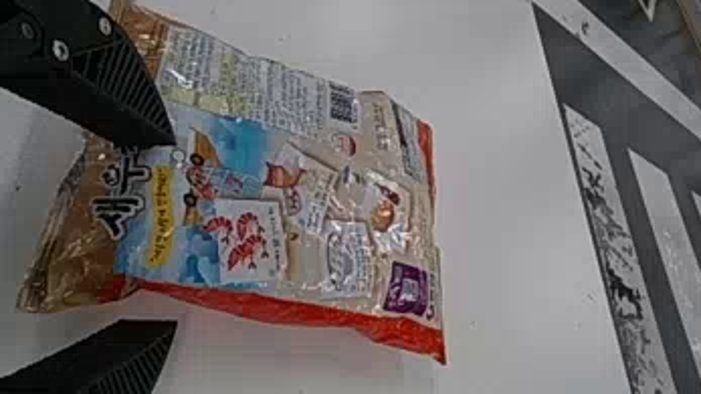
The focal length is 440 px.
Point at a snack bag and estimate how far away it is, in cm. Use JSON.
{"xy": [263, 221], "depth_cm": 19.7}
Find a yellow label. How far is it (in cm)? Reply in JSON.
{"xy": [162, 174], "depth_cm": 18.2}
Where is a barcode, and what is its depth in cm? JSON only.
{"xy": [342, 110], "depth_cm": 25.2}
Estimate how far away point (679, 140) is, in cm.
364.1
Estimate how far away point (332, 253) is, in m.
0.212
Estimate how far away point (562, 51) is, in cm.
284.1
